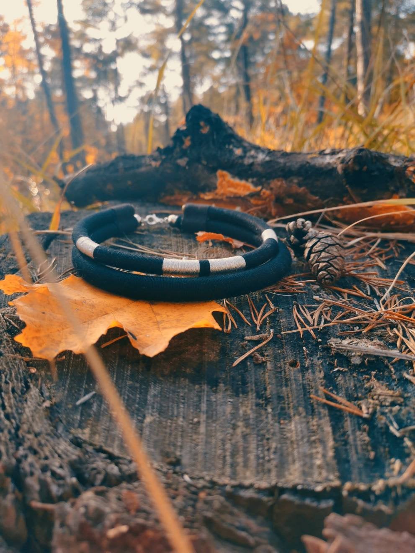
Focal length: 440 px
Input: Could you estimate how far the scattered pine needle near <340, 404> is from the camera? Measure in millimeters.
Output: 118 mm
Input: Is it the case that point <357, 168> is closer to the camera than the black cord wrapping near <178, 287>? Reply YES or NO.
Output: NO
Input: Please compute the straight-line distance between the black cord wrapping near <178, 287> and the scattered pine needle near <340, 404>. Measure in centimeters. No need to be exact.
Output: 6 cm
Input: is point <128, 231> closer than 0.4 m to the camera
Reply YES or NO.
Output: YES
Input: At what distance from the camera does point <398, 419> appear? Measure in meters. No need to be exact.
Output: 0.11 m
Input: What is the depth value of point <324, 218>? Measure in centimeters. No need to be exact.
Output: 22 cm
